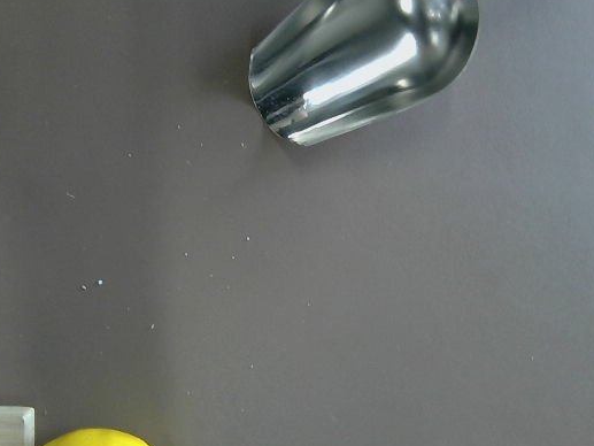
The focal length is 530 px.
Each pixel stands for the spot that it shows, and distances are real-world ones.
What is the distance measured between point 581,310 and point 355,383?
17.1 centimetres

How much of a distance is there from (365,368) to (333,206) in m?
0.116

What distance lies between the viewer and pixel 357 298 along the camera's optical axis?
373 millimetres

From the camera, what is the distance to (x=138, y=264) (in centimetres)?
35.6

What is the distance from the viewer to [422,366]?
38.2 cm

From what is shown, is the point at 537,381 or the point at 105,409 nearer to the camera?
the point at 105,409

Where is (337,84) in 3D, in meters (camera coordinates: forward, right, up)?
(0.340, 0.026, 0.089)

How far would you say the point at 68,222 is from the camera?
349mm

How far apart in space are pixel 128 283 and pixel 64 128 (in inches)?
4.38

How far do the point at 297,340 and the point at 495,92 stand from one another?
221mm

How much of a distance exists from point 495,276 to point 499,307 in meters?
0.022

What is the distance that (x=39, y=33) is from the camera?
13.29 inches

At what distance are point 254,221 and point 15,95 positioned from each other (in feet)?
0.581

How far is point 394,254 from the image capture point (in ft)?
1.225

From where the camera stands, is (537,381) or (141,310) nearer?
(141,310)

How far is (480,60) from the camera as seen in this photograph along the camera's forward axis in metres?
0.370

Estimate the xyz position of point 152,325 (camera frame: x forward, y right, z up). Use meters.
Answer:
(0.360, -0.098, -0.070)

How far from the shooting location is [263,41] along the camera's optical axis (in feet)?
1.095

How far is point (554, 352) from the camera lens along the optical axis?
39.1 cm

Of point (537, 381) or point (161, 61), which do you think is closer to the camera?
point (161, 61)

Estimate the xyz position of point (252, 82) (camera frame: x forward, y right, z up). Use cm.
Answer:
(34.4, -2.9, 9.2)
